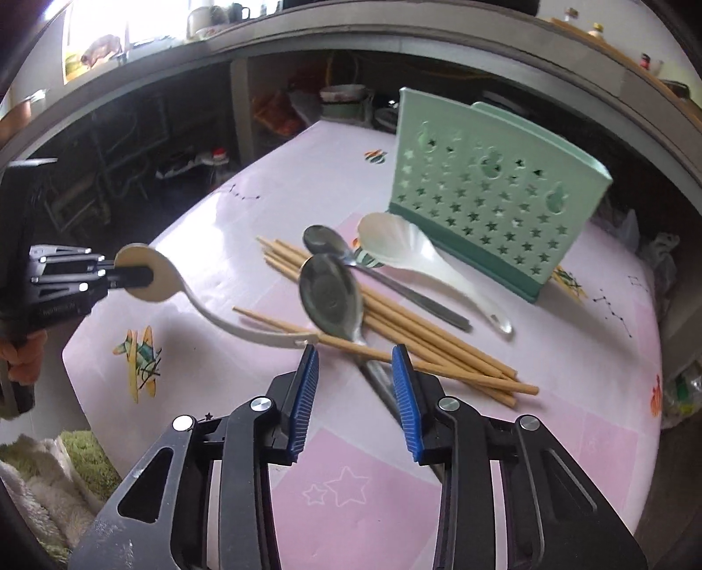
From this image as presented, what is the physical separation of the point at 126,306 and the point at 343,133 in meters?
0.413

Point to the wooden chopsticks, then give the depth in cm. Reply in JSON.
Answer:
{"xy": [395, 333], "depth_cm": 18.9}

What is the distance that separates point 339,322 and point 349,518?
13.5 centimetres

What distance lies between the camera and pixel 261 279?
222 millimetres

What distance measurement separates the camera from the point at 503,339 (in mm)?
183

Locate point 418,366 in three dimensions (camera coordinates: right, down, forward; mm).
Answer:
(43, 52, 171)

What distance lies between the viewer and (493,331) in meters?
0.188

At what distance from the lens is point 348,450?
5.58 inches

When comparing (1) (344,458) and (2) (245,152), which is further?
(2) (245,152)

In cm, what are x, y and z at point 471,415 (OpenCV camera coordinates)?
(3.4, 3.8, 6.7)

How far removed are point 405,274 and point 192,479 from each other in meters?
0.206

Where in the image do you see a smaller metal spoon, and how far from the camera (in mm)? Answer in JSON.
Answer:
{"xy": [324, 241], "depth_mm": 246}

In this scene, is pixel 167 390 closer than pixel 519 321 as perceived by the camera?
Yes

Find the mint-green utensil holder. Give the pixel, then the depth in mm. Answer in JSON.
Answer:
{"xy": [491, 188], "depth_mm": 170}

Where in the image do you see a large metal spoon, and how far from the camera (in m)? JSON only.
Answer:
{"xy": [331, 298], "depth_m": 0.199}

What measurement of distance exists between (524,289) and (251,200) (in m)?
0.306

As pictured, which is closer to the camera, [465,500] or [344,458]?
[465,500]

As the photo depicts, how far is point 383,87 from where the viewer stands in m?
0.764

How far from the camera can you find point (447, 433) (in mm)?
66

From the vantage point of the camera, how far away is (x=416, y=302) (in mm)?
206

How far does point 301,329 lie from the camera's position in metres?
0.190
